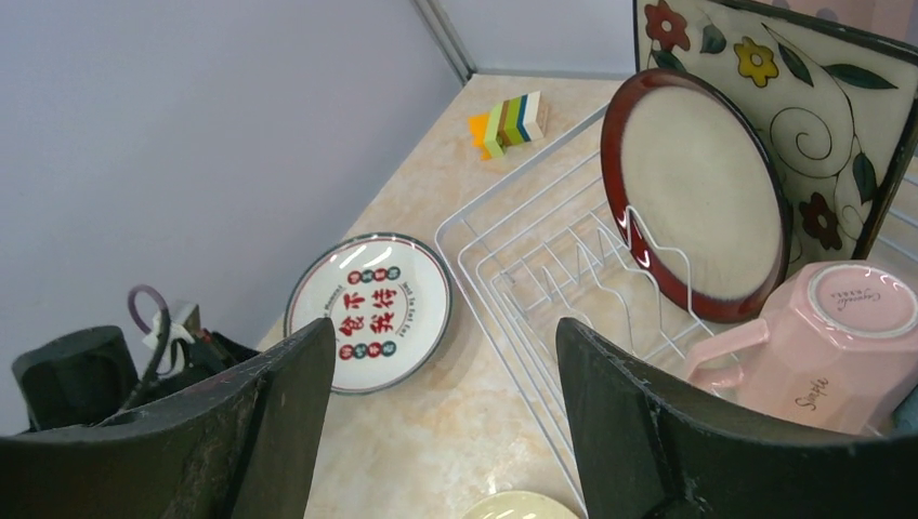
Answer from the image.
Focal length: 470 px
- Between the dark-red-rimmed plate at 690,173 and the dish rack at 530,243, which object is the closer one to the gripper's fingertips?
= dark-red-rimmed plate
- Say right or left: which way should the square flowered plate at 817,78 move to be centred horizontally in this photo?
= left
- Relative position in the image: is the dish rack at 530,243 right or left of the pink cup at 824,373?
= left
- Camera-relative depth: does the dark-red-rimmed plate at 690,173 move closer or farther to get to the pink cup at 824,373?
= closer
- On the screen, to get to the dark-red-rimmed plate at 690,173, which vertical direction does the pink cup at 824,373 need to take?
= up
